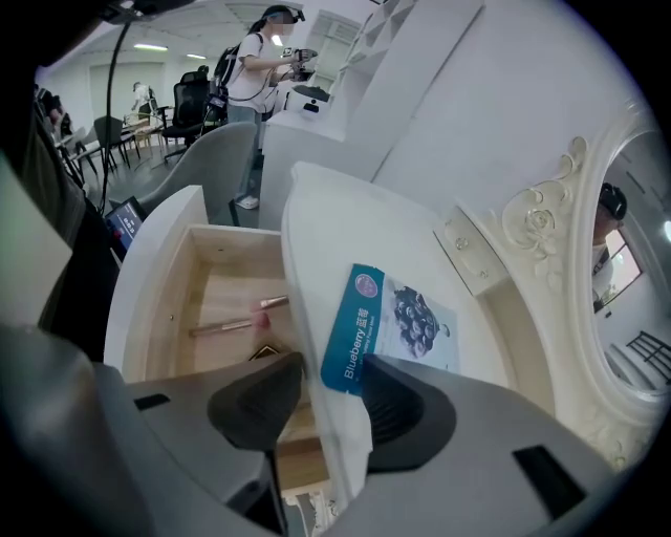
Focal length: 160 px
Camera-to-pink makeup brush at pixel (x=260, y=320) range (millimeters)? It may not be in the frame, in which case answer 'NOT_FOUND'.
around 219 millimetres
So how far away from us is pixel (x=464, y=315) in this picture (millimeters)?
around 194 millimetres
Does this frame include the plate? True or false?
false
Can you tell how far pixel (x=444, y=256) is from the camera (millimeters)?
around 271 millimetres
